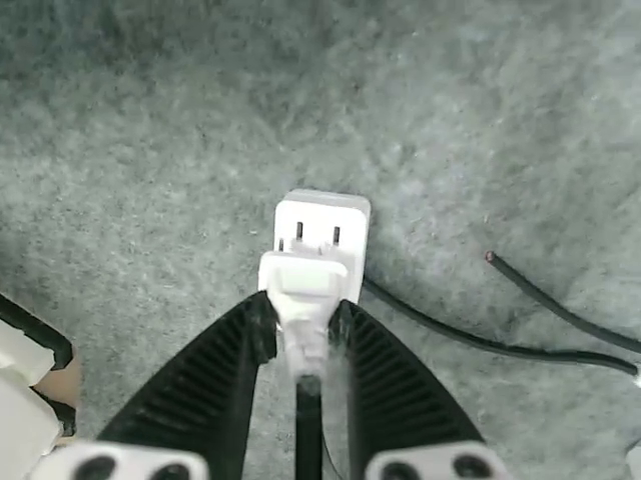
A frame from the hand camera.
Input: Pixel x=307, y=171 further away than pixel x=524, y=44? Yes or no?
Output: yes
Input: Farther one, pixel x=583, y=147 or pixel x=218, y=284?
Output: pixel x=218, y=284
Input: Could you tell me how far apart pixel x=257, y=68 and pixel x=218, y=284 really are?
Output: 0.086 meters
